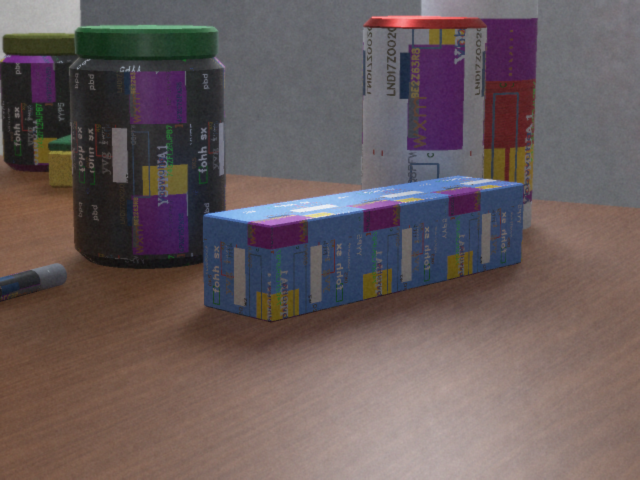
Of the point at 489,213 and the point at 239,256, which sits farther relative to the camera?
the point at 489,213

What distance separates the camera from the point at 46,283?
626 mm

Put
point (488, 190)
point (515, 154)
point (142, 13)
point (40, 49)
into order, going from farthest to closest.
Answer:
1. point (142, 13)
2. point (40, 49)
3. point (515, 154)
4. point (488, 190)

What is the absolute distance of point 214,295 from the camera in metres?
0.59

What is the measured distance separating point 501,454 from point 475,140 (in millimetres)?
334

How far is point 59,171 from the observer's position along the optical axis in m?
0.95

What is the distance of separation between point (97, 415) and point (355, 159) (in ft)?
2.99

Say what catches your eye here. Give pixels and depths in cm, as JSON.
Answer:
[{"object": "jar", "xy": [35, 96], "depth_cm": 101.8}, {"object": "can", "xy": [422, 99], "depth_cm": 70.6}]

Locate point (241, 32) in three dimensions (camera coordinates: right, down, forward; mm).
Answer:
(-79, -210, 1383)

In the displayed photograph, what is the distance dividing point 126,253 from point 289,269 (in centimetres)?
12.8

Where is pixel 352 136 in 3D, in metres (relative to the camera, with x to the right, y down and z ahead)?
(0.032, -0.101, 1.338)

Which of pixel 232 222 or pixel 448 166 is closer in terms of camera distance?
pixel 232 222

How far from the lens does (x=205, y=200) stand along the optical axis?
2.238ft

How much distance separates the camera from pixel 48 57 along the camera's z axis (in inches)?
40.07

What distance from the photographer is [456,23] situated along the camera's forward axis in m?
0.70

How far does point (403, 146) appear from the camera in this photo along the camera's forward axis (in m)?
0.71

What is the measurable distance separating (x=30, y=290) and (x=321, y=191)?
353 millimetres

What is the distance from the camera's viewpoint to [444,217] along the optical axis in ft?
2.12
